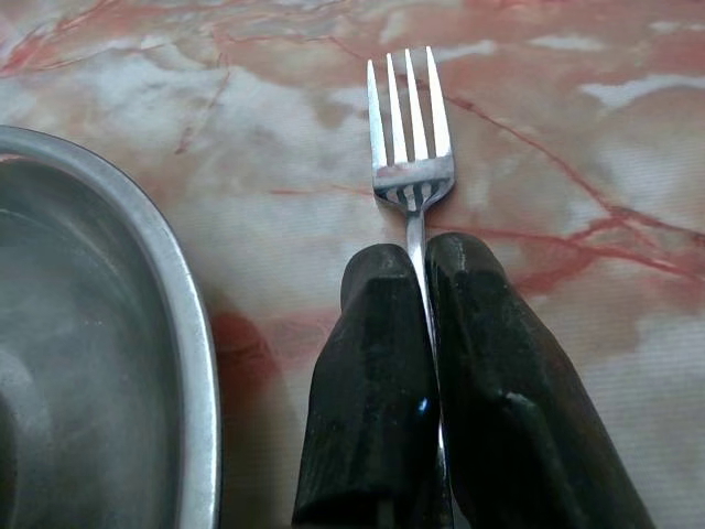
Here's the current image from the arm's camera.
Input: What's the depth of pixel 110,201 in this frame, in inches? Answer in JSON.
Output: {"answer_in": 3.7}
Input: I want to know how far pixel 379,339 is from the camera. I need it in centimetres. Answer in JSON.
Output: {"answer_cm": 6.5}
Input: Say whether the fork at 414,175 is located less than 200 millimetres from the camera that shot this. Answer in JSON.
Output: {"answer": true}
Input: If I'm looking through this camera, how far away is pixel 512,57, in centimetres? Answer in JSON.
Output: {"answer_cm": 15.7}
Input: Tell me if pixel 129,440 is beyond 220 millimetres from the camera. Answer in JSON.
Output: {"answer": false}
